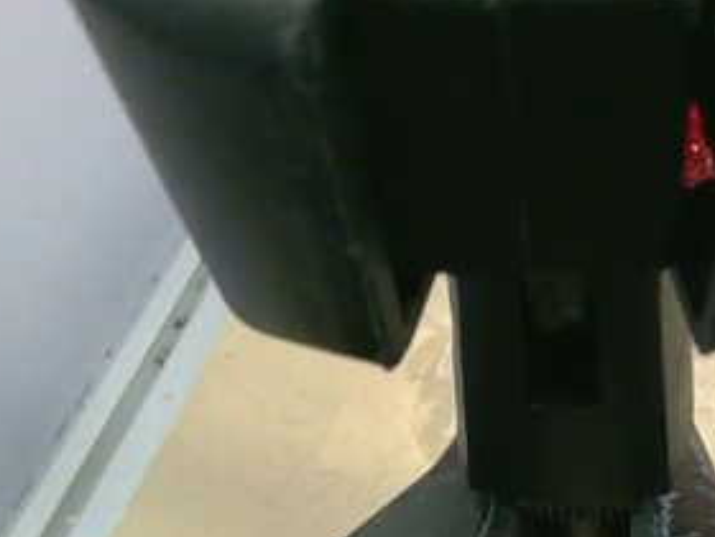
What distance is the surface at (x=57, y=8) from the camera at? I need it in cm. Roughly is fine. 40 centimeters
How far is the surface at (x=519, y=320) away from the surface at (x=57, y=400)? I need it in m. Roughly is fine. 0.36 meters
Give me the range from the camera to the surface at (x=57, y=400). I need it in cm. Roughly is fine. 43 centimeters
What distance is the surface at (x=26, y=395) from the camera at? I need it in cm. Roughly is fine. 42 centimeters
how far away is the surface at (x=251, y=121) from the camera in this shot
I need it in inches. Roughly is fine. 2 inches
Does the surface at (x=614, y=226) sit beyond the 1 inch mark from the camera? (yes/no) yes
